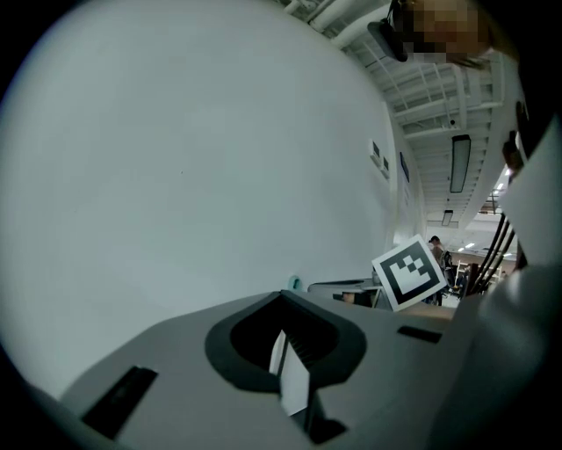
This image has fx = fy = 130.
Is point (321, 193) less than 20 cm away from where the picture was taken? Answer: no
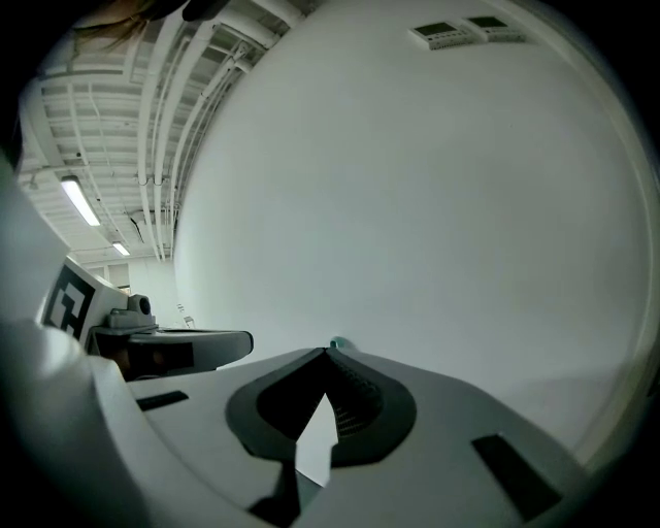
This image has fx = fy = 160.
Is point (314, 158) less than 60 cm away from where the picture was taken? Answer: yes
